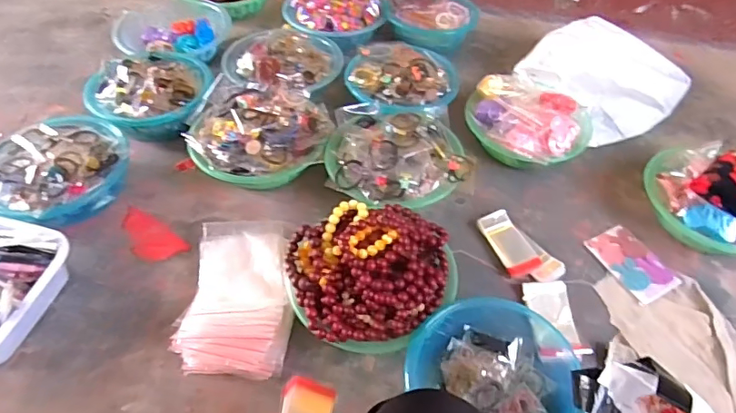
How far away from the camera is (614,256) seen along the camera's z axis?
84.3cm

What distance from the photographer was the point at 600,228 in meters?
0.887

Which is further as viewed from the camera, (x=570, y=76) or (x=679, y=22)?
(x=679, y=22)

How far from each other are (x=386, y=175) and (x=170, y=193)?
1.334 ft

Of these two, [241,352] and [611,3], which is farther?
[611,3]

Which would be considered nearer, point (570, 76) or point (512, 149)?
point (512, 149)

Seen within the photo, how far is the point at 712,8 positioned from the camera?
49.43 inches

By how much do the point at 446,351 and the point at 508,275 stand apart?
0.610 ft

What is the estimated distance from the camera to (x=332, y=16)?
1166 mm

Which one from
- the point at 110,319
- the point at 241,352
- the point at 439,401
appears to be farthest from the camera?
the point at 110,319

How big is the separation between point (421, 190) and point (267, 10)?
0.738m

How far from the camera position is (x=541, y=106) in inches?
38.25

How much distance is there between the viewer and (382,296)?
2.176ft

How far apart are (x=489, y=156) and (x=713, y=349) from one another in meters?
0.492

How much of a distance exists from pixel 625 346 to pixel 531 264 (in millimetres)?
183

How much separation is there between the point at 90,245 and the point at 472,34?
3.171ft

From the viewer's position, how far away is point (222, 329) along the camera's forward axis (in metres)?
0.698

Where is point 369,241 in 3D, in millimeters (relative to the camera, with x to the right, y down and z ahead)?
(3, 48, 690)

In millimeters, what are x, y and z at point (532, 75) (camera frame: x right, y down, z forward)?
(353, -280, 1072)

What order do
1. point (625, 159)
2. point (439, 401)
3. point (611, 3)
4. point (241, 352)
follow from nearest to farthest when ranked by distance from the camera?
point (439, 401) < point (241, 352) < point (625, 159) < point (611, 3)

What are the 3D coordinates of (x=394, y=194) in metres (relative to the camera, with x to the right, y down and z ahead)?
(0.046, -0.019, 0.841)

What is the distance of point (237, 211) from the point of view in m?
0.893

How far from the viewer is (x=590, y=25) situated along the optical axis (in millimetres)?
1149
